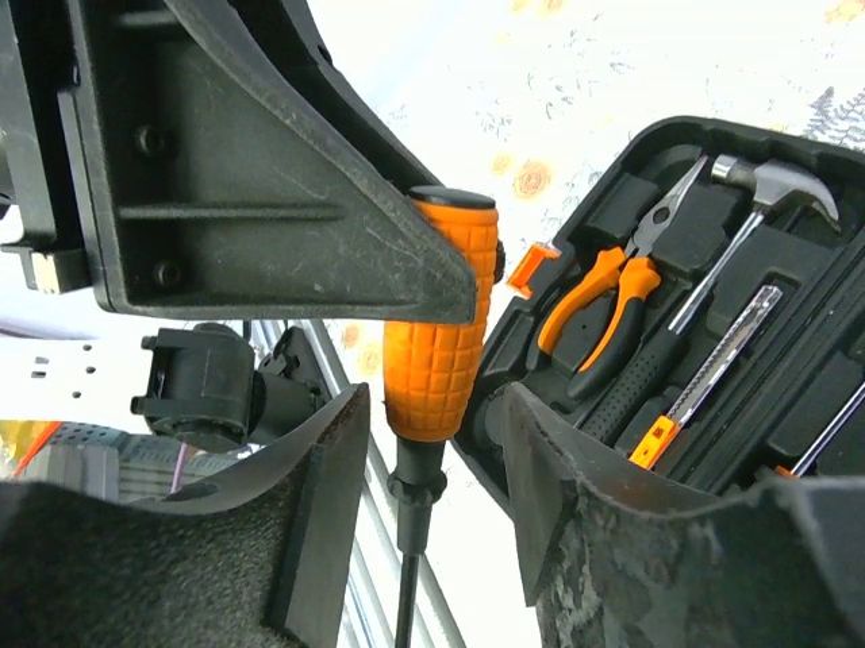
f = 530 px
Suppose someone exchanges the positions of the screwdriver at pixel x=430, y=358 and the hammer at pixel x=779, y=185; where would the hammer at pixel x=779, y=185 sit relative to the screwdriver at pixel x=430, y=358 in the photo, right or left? left
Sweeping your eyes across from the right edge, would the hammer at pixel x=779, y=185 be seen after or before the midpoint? before
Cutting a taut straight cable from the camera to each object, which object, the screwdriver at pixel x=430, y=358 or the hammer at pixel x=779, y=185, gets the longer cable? the hammer
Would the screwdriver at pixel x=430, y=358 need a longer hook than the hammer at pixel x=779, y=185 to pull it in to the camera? no
